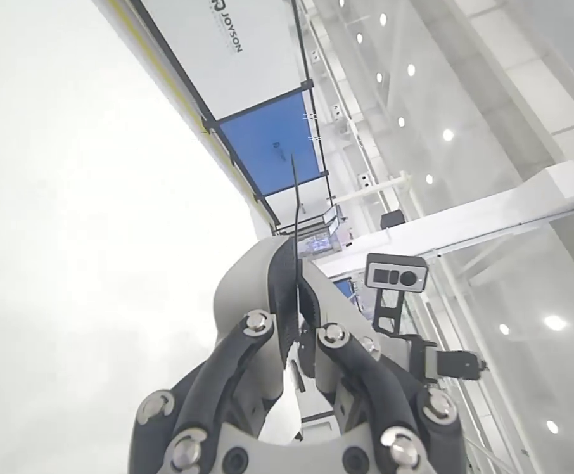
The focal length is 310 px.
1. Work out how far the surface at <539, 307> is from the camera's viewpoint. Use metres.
3.24 metres
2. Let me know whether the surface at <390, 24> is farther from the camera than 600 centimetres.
nope
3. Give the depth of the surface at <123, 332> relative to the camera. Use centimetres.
23 centimetres
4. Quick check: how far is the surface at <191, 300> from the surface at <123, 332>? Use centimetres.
13 centimetres
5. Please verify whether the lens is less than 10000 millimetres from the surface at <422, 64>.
yep
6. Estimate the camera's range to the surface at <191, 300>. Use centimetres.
36 centimetres
